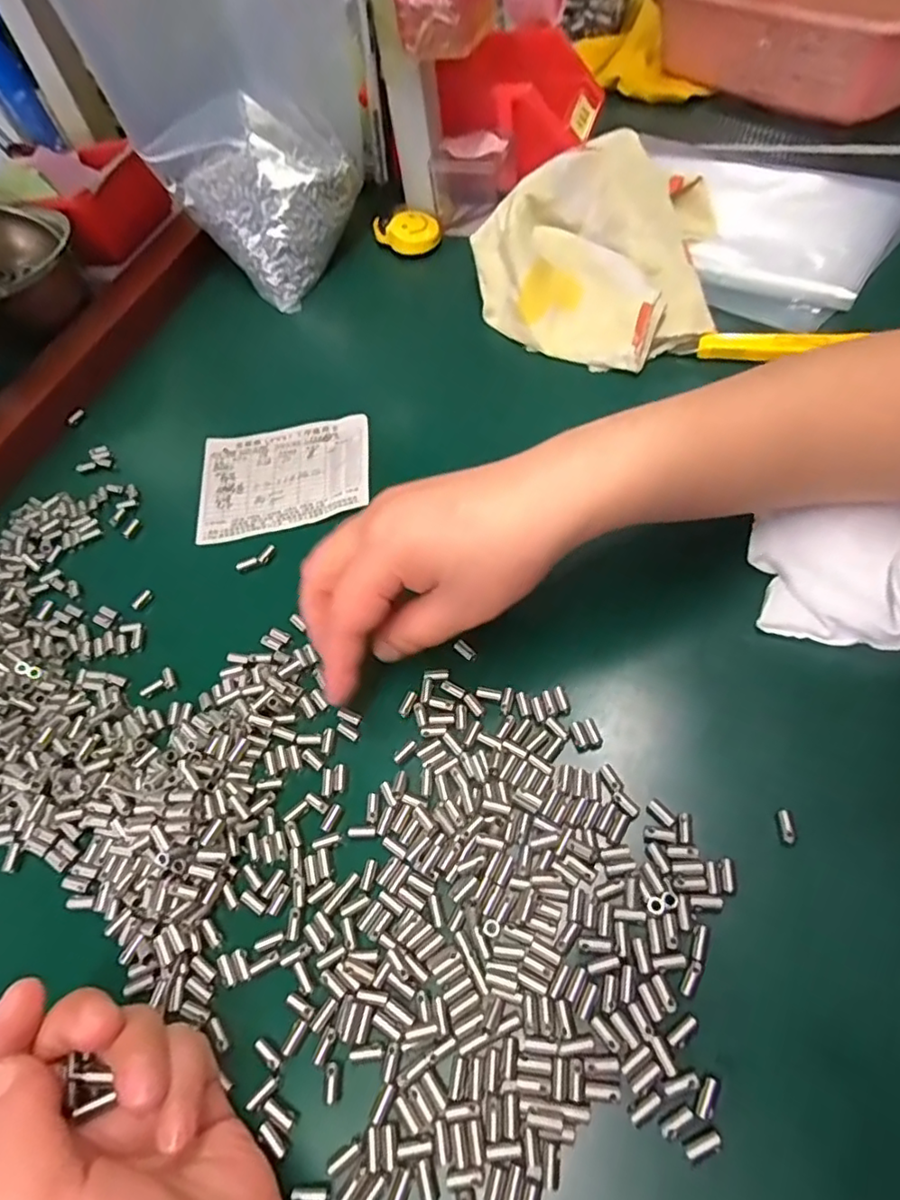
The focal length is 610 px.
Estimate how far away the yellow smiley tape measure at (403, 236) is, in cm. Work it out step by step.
Edges: (372, 232), (442, 232)
True size ≈ 5.8 cm
Size in the image = 442 − 372 = 70 px
Depth = focal length × true size / size in the image = 610 × 5.8 / 70 = 50.5 cm
